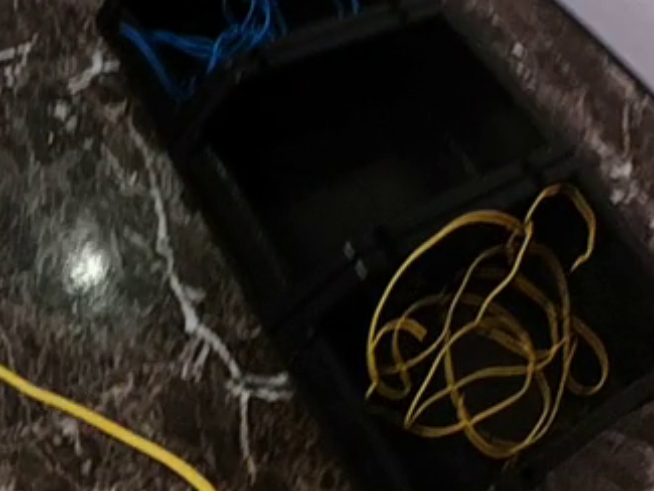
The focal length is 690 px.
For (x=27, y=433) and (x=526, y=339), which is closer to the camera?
(x=27, y=433)

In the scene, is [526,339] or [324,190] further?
[324,190]

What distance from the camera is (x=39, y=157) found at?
15.47 inches

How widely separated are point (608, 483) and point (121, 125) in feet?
1.169

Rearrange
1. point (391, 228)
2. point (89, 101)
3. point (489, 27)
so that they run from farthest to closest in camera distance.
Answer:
point (489, 27) > point (89, 101) > point (391, 228)

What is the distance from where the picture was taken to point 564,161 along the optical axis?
34.0 cm

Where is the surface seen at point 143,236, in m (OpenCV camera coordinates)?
(-0.103, -0.005, 0.377)

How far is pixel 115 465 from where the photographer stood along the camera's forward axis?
317mm

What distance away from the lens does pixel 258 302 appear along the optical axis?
1.100 ft

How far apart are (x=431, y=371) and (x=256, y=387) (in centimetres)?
9.0

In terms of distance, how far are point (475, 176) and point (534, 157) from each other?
3.32 inches

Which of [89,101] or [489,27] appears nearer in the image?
[89,101]

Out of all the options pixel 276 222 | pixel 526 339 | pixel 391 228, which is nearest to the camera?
pixel 391 228

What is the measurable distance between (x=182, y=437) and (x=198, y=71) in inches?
8.15

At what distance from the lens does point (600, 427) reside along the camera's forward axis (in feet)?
0.917

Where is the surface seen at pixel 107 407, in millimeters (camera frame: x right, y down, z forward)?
(-110, 82, 330)

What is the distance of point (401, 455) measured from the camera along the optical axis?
334mm

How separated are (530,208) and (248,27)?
20.1 cm

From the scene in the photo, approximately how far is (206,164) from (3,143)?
14.5 centimetres

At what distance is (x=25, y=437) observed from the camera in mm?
316

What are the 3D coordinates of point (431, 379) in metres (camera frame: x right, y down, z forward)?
(0.055, 0.069, 0.351)

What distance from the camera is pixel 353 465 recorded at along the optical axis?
0.302 m

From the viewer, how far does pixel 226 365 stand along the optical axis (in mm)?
350
